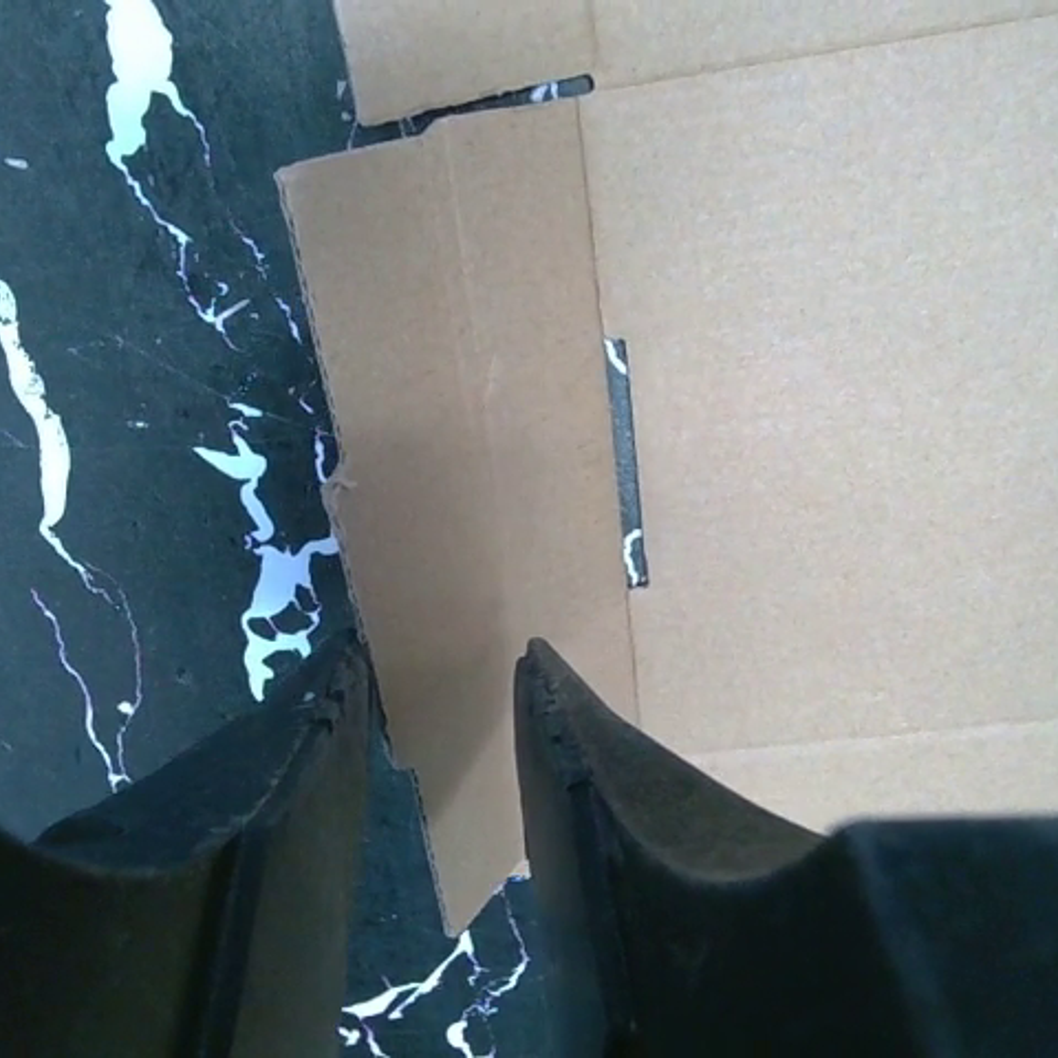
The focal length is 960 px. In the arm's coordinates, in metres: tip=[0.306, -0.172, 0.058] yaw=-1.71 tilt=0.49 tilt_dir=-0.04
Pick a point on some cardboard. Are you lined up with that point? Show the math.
Cardboard: pixel (981, 252)
Spot straight below the gripper: (448, 587)
Error right in the picture ≈ 0.088 m
Error up in the picture ≈ 0.058 m
Picture right, in the arm's axes = (cos(yaw), sin(yaw)) = (cos(-1.71), sin(-1.71)) = (-0.139, -0.990)
Picture up, in the arm's axes = (-sin(yaw), cos(yaw)) = (0.990, -0.139)
Move = error right × picture right + error up × picture up = 0.088 × (-0.139, -0.990) + 0.058 × (0.990, -0.139) = (0.045, -0.095) m
New position = tip + move = (0.306, -0.172) + (0.045, -0.095) = (0.351, -0.267) m
Distance to move = √(0.045² + (-0.095)²) = 0.105 m
Lined up (within 0.02 m)? 0.105 ≥ 0.02, so no
